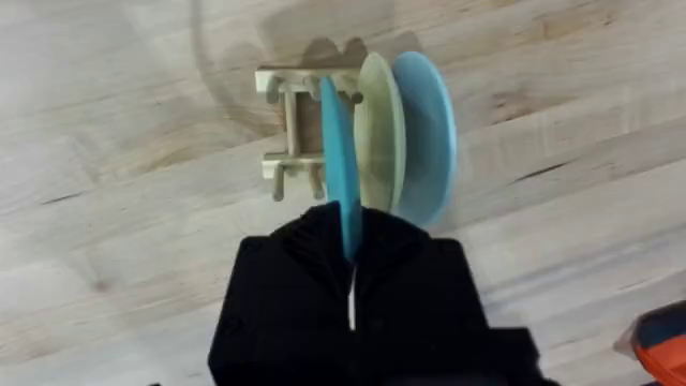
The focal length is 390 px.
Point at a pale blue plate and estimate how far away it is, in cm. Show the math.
Location: (427, 103)
Edges: (425, 56), (426, 224)
Apparent size = √((426 − 425)² + (224 − 56)²) = 168 px
Actual size ≈ 10.0 cm
Depth = focal length × actual size ÷ apparent size = 390 × 10.0 ÷ 168 = 23.2 cm
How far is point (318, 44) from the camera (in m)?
0.29
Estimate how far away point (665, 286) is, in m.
0.44
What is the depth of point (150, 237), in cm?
33.1
